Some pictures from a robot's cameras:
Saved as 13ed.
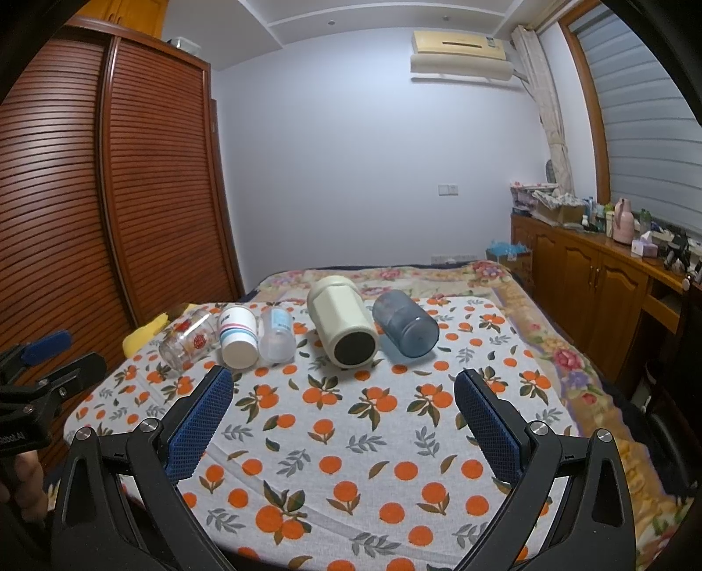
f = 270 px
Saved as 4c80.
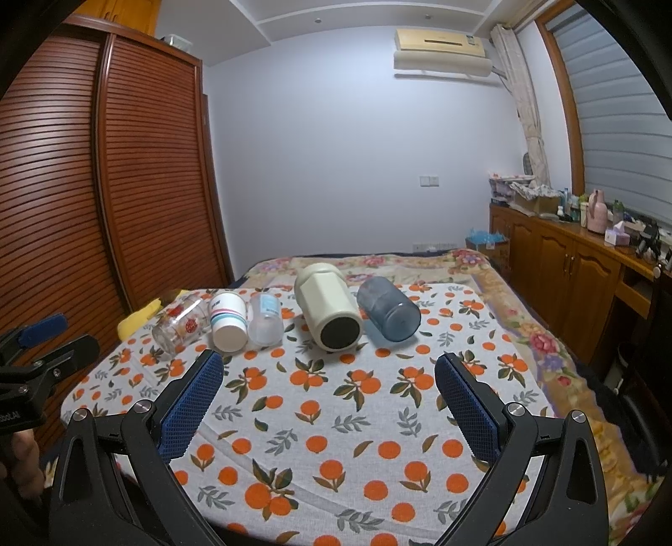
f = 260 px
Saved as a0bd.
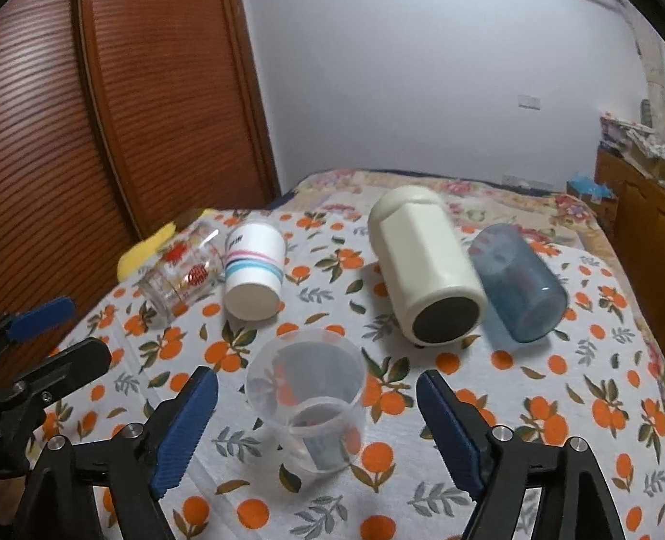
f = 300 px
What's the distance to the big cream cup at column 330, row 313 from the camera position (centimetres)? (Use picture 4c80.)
32.2 centimetres
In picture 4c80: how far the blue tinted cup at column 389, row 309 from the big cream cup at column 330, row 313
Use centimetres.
8.2 centimetres
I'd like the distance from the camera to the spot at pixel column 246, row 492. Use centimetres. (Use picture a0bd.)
14.4 centimetres
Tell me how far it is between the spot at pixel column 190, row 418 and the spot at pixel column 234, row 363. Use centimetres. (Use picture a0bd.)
16.5 centimetres
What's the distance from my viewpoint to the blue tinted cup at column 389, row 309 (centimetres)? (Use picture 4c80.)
34.2 centimetres
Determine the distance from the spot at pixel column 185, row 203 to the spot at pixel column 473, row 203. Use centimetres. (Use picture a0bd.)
107.3 centimetres
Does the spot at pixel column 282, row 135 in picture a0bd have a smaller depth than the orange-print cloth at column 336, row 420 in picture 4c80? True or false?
false
